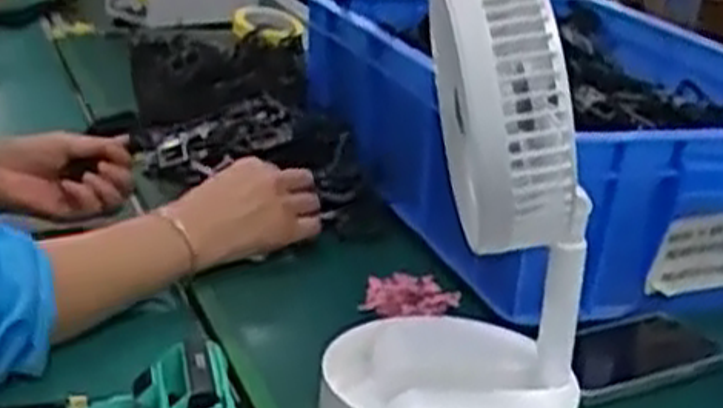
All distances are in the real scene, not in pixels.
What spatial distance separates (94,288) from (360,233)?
24.0cm

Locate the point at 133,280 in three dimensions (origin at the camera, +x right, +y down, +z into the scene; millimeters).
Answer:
(-163, 55, 815)

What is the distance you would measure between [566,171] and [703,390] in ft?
0.92

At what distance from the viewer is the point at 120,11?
1327 millimetres

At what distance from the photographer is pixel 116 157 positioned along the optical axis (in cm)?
93.0

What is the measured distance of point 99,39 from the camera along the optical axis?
1.32 meters

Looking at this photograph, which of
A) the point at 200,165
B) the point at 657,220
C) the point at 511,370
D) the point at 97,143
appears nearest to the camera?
the point at 511,370

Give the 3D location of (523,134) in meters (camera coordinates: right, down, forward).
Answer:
(0.078, -0.033, 0.552)

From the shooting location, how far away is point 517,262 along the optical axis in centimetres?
75.7

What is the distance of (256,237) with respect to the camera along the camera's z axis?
873 mm

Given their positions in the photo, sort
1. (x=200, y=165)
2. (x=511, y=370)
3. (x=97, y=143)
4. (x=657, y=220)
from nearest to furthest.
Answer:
(x=511, y=370), (x=657, y=220), (x=97, y=143), (x=200, y=165)

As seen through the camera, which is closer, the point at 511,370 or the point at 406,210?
the point at 511,370

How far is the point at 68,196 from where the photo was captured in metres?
0.92

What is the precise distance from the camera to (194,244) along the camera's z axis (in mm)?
837

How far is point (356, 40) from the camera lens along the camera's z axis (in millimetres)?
972

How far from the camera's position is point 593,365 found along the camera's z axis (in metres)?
0.82

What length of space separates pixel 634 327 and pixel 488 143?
320 mm

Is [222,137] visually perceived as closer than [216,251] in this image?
No

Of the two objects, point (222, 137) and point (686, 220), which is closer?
point (686, 220)

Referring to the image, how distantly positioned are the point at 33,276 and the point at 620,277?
0.40 metres

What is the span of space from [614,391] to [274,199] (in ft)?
0.96

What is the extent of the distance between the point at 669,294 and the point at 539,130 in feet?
1.07

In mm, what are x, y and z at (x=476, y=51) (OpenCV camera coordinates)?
(54, -72, 542)
